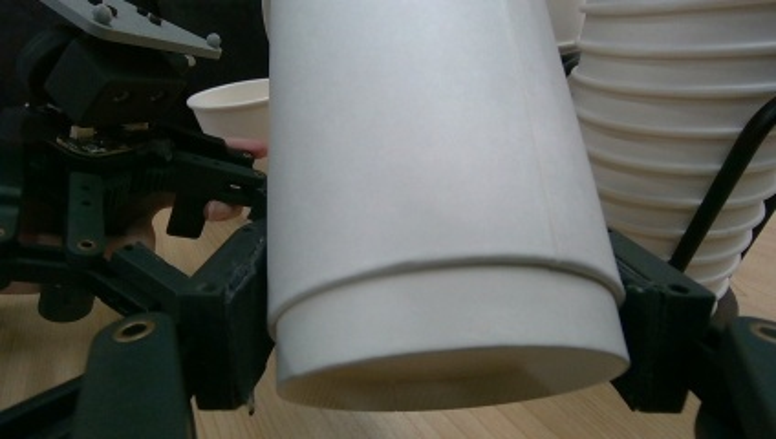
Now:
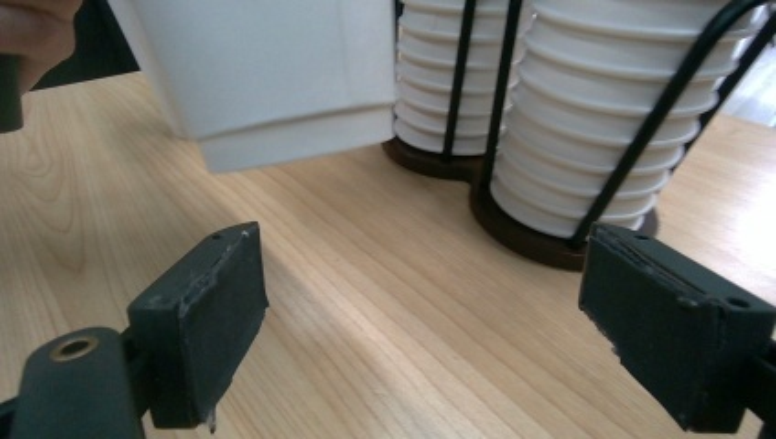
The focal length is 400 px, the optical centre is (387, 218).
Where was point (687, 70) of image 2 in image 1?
[734, 166]
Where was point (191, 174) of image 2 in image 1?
hidden
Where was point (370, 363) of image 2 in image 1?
out of view
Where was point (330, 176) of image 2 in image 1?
hidden
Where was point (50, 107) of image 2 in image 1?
hidden
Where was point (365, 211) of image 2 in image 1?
hidden
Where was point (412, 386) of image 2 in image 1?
out of view
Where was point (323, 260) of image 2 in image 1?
hidden
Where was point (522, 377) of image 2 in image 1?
out of view
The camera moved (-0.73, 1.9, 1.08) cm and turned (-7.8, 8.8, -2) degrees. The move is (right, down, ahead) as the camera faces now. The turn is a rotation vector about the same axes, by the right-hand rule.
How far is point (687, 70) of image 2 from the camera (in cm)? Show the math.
In image 1: (734, 166)
Lens distortion: small
With the camera's turn undone = (734, 166) rotated by (7.8, -8.8, 2) degrees = (647, 128)
Parallax in y = 128 - 70 = 58 px
Pixels from centre = 128 - 218 = -90 px
Depth = (focal length × move down - pixels from centre × move ahead) / parallax = (400 × 1.9 - (-90) × 1.08) / 58 = (760 - (-97.2)) / 58 = 857.2 / 58 = 14.8 cm
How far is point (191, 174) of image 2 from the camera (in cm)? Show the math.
In image 1: hidden, so can't triangulate
Estimated depth ≈ 27.3 cm
